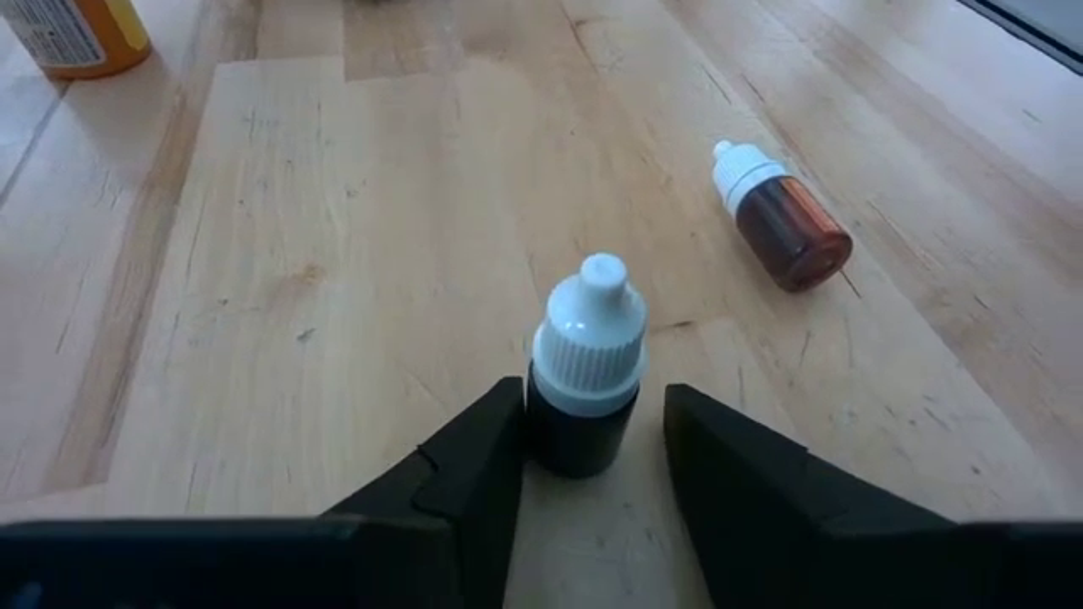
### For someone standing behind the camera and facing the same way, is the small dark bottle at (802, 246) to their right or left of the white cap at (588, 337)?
right

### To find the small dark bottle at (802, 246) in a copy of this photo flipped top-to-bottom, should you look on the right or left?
right

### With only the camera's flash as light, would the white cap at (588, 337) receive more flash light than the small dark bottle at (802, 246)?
yes

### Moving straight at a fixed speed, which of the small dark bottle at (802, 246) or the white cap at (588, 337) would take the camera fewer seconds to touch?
the white cap

